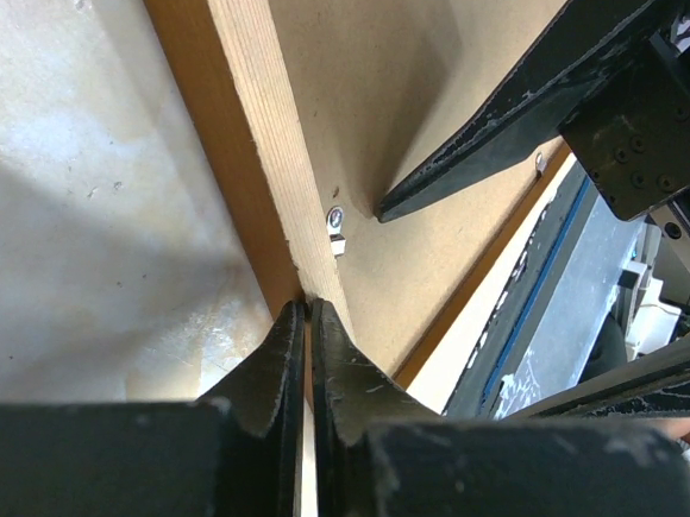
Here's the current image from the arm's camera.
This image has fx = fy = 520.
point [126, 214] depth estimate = 11.1 cm.
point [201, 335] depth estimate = 14.3 cm.
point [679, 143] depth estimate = 15.3 cm.
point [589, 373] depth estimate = 94.0 cm.
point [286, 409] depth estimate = 7.7 cm.
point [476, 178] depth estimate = 18.3 cm.
